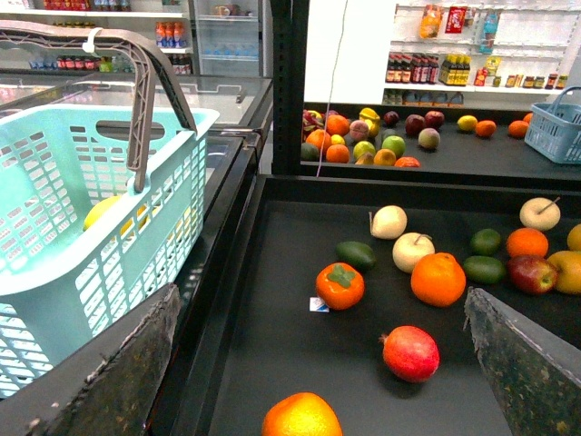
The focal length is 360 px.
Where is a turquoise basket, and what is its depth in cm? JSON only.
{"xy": [81, 208], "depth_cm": 57.6}
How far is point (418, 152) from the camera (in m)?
1.393
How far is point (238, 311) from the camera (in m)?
0.646
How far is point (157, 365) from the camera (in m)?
0.088
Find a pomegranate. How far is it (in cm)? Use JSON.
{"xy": [410, 353], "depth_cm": 51.0}
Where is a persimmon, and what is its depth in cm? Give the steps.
Location: (339, 285)
Opposite edges: (322, 269), (357, 303)
Span in the image = √((357 − 322)² + (303 − 269)²) = 49 px
Real span ≈ 8.7 cm
Depth = focal length × real span ÷ span in the image = 360 × 8.7 ÷ 49 = 63.9 cm
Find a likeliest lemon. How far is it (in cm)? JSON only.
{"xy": [466, 122], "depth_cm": 163.1}
